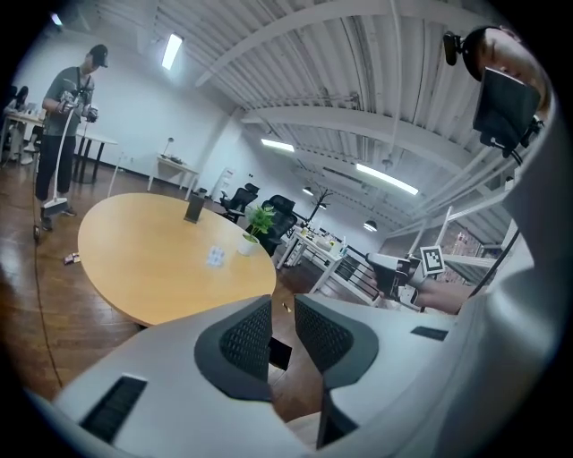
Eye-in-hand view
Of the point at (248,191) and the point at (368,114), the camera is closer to the point at (368,114).
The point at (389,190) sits 3.09 metres from the camera.
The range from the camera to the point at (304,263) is 3.52 metres.
